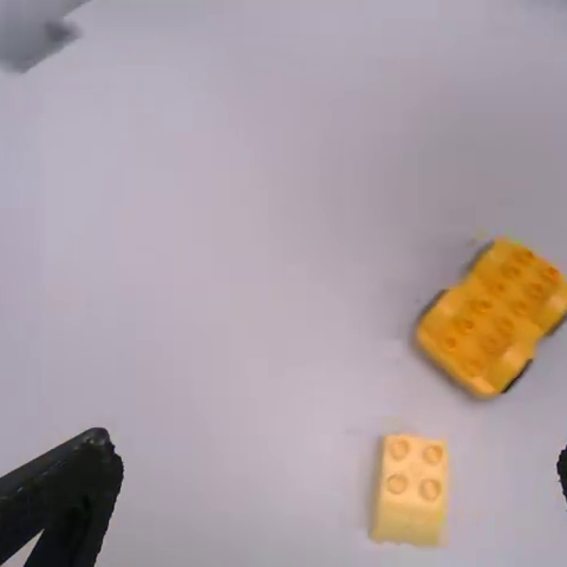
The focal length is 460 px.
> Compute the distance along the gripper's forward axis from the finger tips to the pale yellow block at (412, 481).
8.6 centimeters
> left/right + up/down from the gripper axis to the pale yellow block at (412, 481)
right 3.7 centimeters and down 10.7 centimeters
